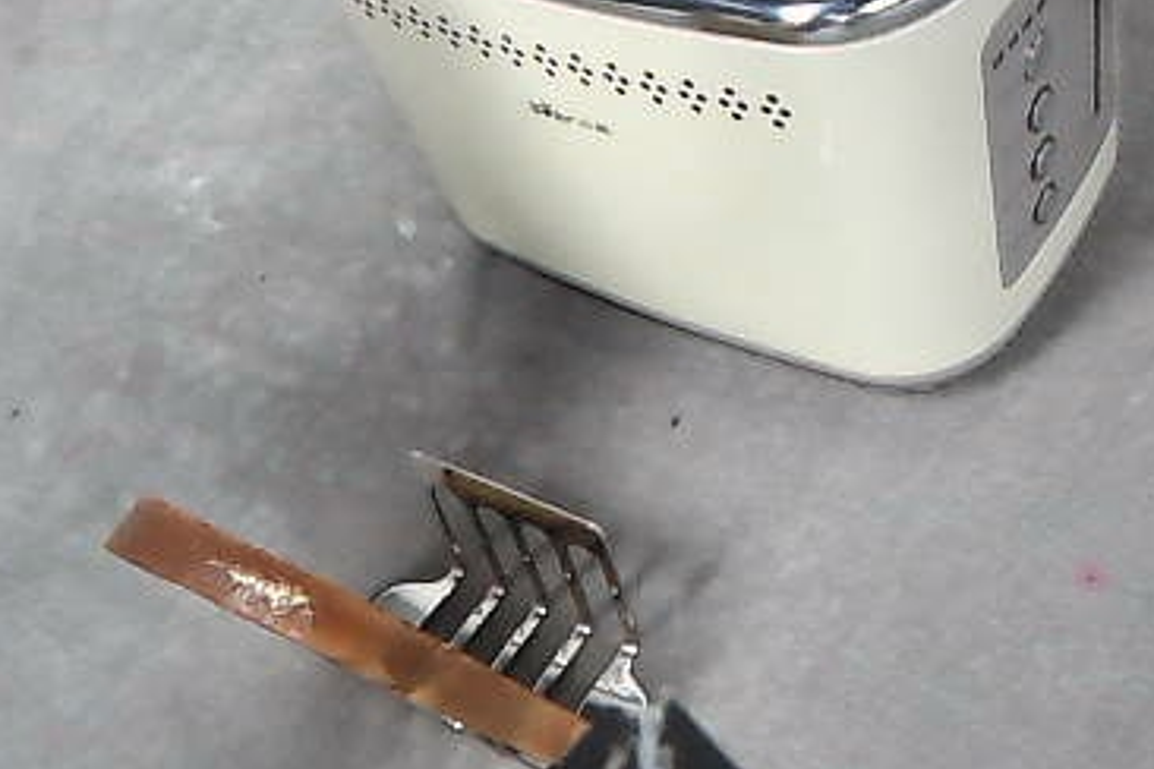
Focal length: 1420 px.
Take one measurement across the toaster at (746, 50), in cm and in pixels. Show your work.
Actual size: about 24.1 cm
Endpoints: (367, 50), (1114, 50)
Size in pixels = 1114 - 367 = 747 px
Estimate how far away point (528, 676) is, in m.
0.478
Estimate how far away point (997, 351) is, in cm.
49.9
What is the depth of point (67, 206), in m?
0.674
